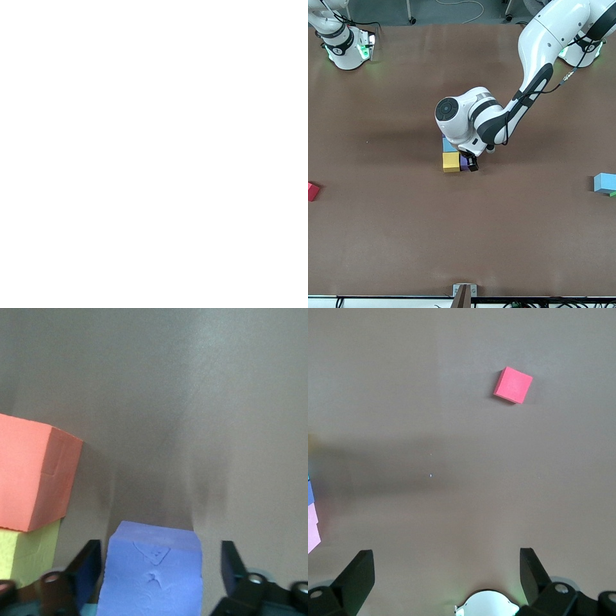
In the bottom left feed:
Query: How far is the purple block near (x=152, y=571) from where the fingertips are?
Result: Close to 2.3 cm.
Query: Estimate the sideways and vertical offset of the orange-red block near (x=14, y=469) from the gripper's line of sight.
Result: The move is 7.9 cm to the left and 6.2 cm up.
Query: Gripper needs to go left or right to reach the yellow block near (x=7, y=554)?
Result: That's left.
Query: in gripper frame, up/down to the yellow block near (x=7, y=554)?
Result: 1.6 cm up.
